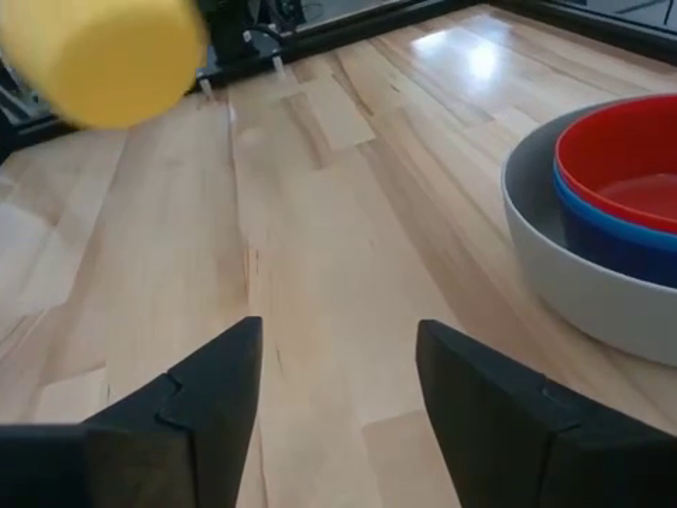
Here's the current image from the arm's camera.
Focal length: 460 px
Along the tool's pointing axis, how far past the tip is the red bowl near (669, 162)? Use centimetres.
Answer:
Approximately 14.0 cm.
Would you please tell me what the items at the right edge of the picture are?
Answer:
Nested bowls
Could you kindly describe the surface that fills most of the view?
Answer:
It is a light-coloured wooden surface with visible grain and plank joins.
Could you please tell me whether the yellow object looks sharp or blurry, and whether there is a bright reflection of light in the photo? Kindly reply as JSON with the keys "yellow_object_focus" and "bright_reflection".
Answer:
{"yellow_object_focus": "blurry", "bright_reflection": true}
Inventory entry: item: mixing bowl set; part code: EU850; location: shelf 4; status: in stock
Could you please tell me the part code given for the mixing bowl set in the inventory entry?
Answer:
The part code given for the mixing bowl set is EU850.
